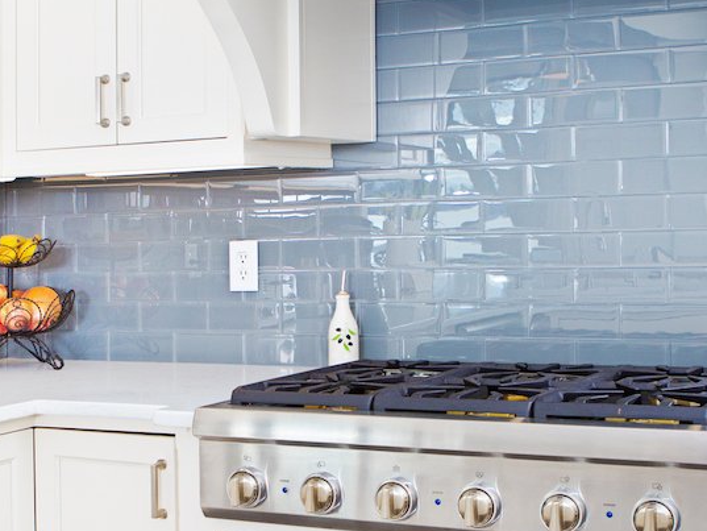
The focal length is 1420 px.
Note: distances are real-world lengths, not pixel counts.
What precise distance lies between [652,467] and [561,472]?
14cm

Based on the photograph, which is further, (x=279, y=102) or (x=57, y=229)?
(x=57, y=229)

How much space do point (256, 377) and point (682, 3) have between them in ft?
3.79

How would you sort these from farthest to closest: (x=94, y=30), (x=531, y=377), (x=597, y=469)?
(x=94, y=30)
(x=531, y=377)
(x=597, y=469)

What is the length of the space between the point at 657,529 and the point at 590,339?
83cm

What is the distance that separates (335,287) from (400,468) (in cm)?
93

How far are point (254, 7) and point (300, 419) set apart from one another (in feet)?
2.82

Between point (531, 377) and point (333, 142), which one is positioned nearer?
point (531, 377)

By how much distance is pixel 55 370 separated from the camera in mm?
3287

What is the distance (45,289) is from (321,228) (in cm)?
69

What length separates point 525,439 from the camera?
222 centimetres

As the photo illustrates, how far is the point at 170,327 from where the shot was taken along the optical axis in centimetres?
339

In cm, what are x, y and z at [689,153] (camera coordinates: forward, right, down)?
(282, 66, -22)

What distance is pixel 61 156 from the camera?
316 centimetres

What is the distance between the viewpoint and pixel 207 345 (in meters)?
3.35

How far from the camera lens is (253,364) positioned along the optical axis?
10.8 ft

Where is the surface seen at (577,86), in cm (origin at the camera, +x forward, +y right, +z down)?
(292, 46, -36)

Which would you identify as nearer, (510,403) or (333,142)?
(510,403)

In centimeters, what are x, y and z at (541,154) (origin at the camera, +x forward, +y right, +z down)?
(296, 39, -23)

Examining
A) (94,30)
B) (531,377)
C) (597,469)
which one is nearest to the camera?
(597,469)

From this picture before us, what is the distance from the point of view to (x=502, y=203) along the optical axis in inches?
118

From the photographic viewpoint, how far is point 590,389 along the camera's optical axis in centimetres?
241

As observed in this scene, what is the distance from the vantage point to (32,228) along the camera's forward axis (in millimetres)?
3556
